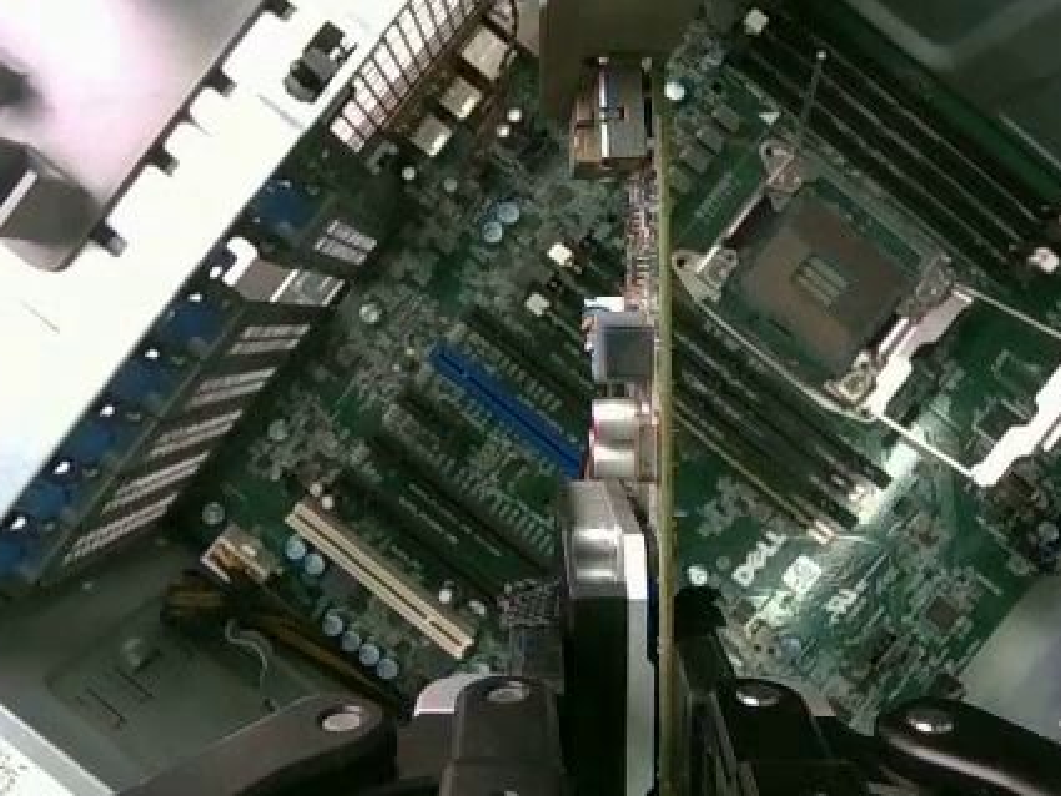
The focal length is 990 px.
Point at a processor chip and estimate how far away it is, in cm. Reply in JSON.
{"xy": [817, 278], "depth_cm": 38.6}
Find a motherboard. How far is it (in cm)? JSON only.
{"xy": [917, 390], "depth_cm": 38.7}
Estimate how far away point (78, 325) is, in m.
0.24
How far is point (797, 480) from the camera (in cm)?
38.6
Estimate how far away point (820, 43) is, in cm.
38.3
